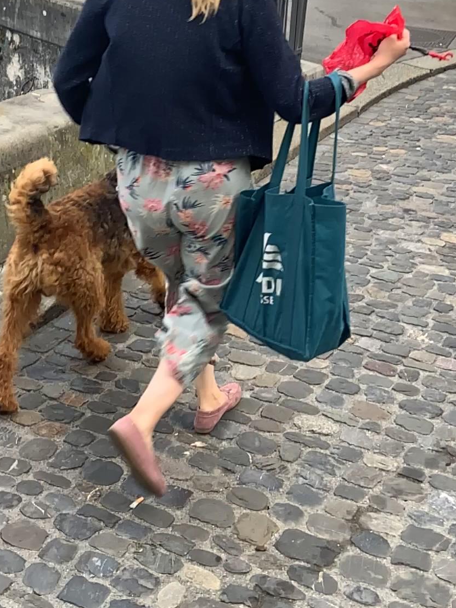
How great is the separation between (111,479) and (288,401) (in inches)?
24.1

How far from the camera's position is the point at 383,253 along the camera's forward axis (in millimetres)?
3764

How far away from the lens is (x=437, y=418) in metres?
2.65

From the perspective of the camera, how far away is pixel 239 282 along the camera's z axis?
2.13 meters

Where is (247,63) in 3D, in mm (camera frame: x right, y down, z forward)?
(44, -536, 1934)

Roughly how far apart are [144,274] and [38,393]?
0.65 m

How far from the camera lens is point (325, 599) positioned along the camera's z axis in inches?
78.6

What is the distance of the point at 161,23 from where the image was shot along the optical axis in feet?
6.19

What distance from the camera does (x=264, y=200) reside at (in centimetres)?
200

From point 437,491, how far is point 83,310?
118 cm

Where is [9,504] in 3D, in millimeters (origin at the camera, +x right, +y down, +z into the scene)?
(-562, 514, 2272)

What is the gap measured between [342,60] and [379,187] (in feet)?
8.51

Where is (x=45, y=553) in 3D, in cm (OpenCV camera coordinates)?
(-43, 59, 211)

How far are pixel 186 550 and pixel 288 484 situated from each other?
363 mm

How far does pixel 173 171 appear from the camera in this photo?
201cm

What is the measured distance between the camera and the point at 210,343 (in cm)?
273

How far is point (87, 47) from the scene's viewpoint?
1.95 m
